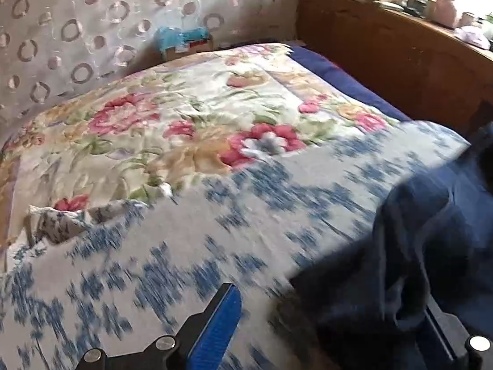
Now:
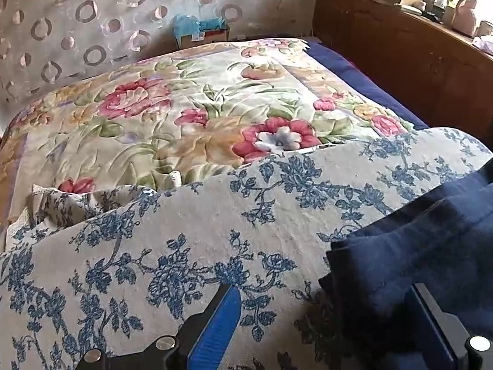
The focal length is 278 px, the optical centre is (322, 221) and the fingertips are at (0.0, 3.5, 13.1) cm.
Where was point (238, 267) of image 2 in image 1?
[214, 270]
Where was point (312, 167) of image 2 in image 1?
[281, 171]
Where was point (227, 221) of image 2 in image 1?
[202, 227]
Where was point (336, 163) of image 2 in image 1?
[305, 165]
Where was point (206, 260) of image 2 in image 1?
[185, 265]
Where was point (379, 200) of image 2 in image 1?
[347, 198]
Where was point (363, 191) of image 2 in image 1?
[331, 190]
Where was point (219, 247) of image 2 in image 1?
[195, 252]
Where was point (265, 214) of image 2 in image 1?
[236, 218]
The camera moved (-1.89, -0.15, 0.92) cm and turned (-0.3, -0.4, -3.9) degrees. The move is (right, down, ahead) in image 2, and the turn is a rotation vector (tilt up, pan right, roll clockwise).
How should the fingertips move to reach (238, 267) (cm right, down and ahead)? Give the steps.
Same point in image 1: (214, 270)
Lens distortion: too large to triangulate
Depth by eye ≈ 14.1 cm
Right of the camera ≈ -4.4 cm
Down from the camera ≈ 2.5 cm
From the fingertips = (right, down, depth) − fingertips = (-4.4, 2.5, 14.1) − (0.0, 3.5, 13.1) = (-4.4, -1.0, 1.0) cm
If I closed now, would that point be between the fingertips? maybe
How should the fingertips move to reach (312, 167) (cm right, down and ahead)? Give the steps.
Same point in image 1: (281, 171)
Lens distortion: small
With the camera's turn undone = (281, 171) rotated by (0.3, 0.4, 3.9) degrees = (286, 167)
Parallax in x = 286 − 312 = -26 px
Pixels from centre = 286 − 322 = -36 px
Depth = (focal length × move right − pixels from centre × move ahead) ÷ parallax = (278 × (-1.89) − (-36) × 0.92) ÷ (-26) = (-525.42 − (-33.12)) ÷ (-26) = -492.3 ÷ (-26) = 18.9 cm
Right of the camera = (x − centre x) × depth ÷ focal length = (312 − 322) × 18.9 ÷ 278 = -0.7 cm
Down from the camera = (y − centre y) × depth ÷ focal length = (167 − 221) × 18.9 ÷ 278 = -3.7 cm
From the fingertips = (right, down, depth) − fingertips = (-0.7, -3.7, 18.9) − (0.0, 3.5, 13.1) = (-0.7, -7.2, 5.8) cm
If I closed now, would that point be between the fingertips? no
